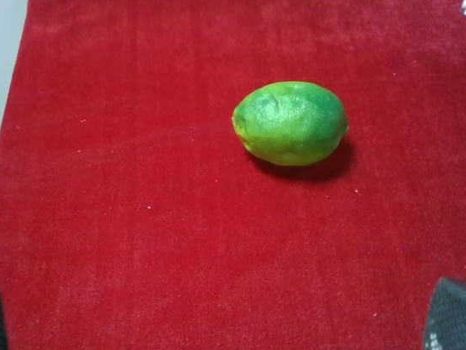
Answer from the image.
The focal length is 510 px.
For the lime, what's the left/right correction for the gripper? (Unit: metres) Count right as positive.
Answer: 0.061
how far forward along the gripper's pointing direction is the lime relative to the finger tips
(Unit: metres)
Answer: 0.244
